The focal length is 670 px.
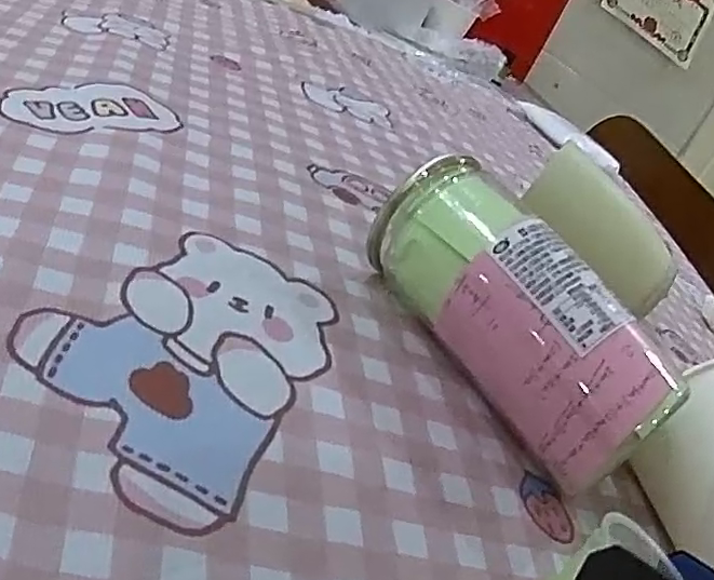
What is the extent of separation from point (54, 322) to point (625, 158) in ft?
3.62

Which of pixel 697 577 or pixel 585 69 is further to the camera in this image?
pixel 585 69

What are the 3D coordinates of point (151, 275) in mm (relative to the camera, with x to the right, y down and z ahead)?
(-70, -6, 224)

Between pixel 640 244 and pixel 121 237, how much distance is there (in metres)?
0.30

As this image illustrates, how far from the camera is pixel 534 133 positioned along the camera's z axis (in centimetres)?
80.6

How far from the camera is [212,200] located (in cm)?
28.7

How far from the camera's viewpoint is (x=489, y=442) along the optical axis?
251mm

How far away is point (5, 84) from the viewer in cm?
29.5

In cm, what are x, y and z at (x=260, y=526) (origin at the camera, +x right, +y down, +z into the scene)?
(-2.4, 6.2, 16.6)

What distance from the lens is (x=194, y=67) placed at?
42.2cm

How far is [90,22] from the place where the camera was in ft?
1.37

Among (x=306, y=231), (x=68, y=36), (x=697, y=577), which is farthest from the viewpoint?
(x=68, y=36)

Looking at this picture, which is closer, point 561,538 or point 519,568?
point 519,568

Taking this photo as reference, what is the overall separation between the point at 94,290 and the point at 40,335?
1.21 inches

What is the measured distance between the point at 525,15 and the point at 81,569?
1189 millimetres

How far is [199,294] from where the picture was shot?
0.23 metres

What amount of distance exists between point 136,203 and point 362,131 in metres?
0.24

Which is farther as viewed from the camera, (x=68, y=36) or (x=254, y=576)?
(x=68, y=36)

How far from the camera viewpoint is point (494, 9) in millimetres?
927

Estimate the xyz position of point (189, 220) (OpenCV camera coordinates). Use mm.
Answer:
(-66, -29, 264)

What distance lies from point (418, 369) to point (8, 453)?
16.1cm

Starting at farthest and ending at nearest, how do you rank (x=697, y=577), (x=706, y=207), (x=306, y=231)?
(x=706, y=207), (x=306, y=231), (x=697, y=577)

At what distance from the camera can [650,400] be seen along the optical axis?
21.6 centimetres
